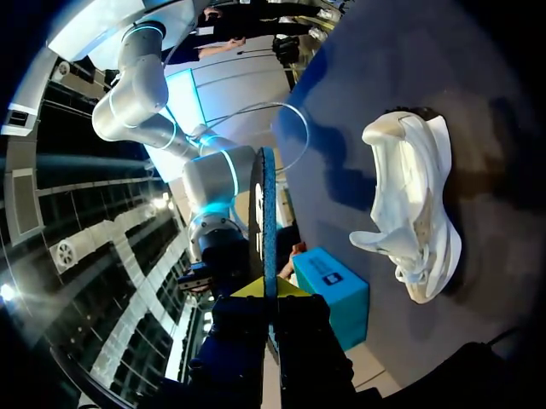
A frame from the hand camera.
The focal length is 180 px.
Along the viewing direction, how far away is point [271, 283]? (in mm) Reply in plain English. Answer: Seen from the camera, point [271, 283] lies at a depth of 86 mm.
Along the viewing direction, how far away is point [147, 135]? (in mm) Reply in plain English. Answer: Seen from the camera, point [147, 135] lies at a depth of 363 mm.
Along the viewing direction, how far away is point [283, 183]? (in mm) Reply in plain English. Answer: Seen from the camera, point [283, 183] lies at a depth of 1930 mm.
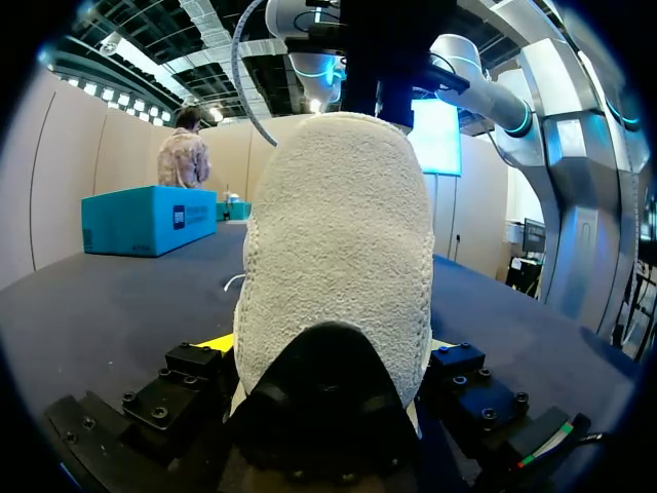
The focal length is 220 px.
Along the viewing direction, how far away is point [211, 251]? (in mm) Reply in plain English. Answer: Seen from the camera, point [211, 251] lies at a depth of 418 mm.
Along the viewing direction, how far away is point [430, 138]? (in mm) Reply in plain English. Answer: Seen from the camera, point [430, 138] lies at a depth of 1373 mm.
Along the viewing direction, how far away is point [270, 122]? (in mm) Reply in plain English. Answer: Seen from the camera, point [270, 122] lies at a depth of 2099 mm.
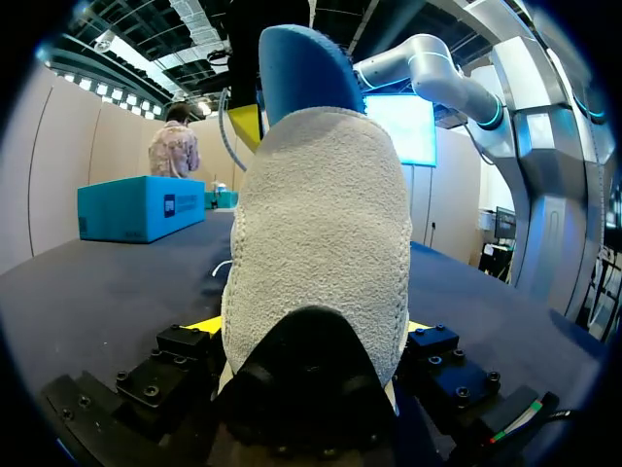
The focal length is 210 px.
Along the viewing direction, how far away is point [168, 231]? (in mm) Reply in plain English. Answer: Seen from the camera, point [168, 231] lies at a depth of 416 mm.
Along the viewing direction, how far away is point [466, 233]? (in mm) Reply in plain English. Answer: Seen from the camera, point [466, 233] lies at a depth of 2147 mm.
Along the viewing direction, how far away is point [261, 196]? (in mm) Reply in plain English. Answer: Seen from the camera, point [261, 196] lies at a depth of 78 mm.
